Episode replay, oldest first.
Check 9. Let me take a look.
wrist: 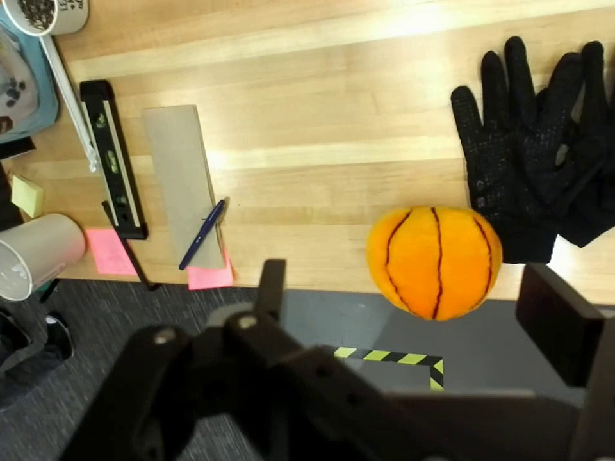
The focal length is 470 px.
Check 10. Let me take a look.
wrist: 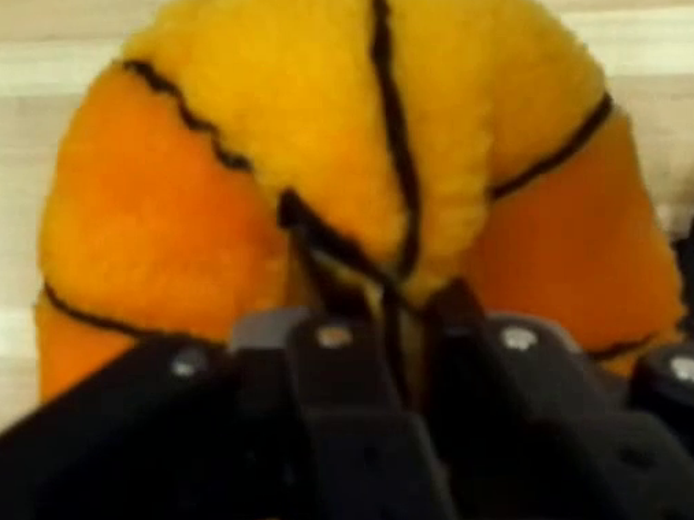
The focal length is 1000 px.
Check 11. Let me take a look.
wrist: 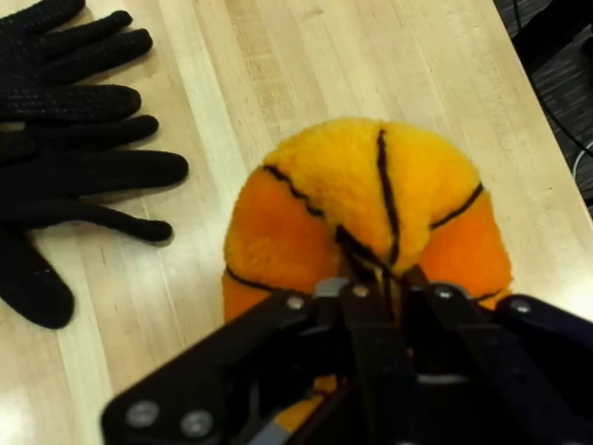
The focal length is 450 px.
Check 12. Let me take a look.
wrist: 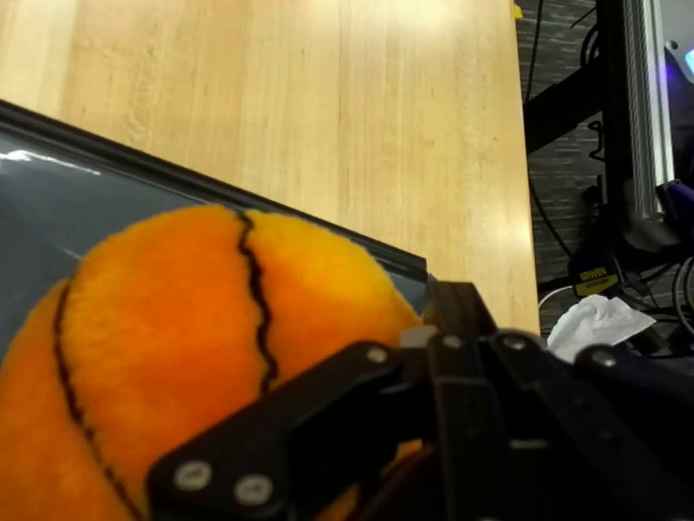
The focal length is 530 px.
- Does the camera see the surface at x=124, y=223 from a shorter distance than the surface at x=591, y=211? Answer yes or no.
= Yes
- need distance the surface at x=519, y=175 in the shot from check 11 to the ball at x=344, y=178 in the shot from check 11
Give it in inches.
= 10.9
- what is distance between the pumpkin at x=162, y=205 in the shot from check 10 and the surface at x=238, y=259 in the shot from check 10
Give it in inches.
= 0.6
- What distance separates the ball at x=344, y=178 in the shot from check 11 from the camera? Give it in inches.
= 6.1
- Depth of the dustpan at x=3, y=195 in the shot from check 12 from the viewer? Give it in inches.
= 8.4
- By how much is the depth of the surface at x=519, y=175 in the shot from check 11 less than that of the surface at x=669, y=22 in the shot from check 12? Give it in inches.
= 8.1
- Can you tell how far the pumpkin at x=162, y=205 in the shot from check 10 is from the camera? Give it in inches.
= 6.5
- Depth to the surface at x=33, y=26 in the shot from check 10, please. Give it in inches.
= 18.3
